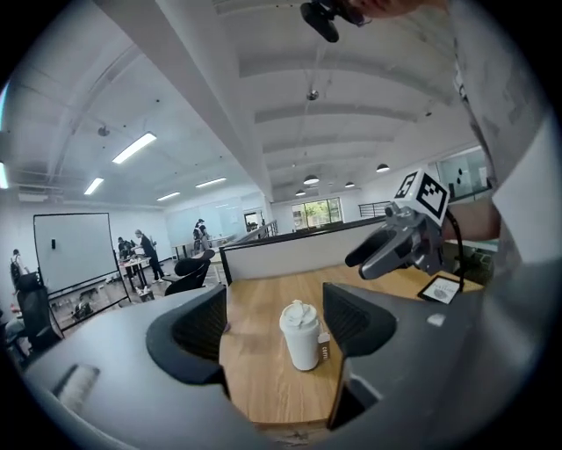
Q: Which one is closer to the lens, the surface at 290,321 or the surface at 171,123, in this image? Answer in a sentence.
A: The surface at 290,321 is nearer the lens.
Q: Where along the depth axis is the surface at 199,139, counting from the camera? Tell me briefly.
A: Roughly 2.93 m.
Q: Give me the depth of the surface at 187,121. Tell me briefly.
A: Around 2.20 m.
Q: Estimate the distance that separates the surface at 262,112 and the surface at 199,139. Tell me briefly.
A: Best guess: 1.80 m.
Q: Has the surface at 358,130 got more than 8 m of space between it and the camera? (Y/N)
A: N
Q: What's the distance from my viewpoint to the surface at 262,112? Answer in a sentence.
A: The camera is 2.75 m from the surface at 262,112.
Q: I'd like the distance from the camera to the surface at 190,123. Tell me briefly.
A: Looks like 2.29 m.
